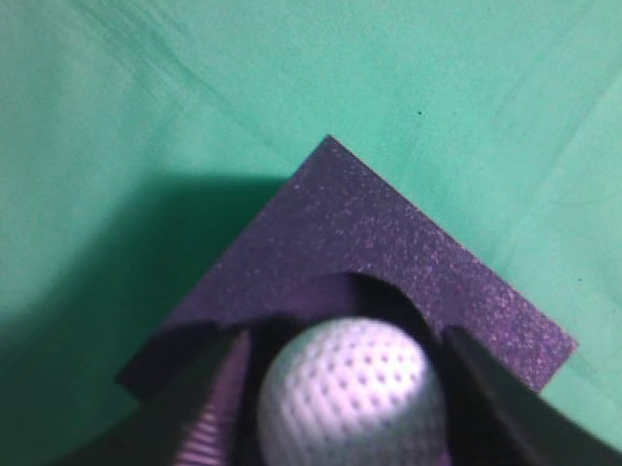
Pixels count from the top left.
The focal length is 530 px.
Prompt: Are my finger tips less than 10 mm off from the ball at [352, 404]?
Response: no

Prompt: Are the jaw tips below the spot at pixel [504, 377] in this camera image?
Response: no

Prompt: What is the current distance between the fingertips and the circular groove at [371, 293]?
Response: 10 mm

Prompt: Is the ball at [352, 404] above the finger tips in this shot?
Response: no

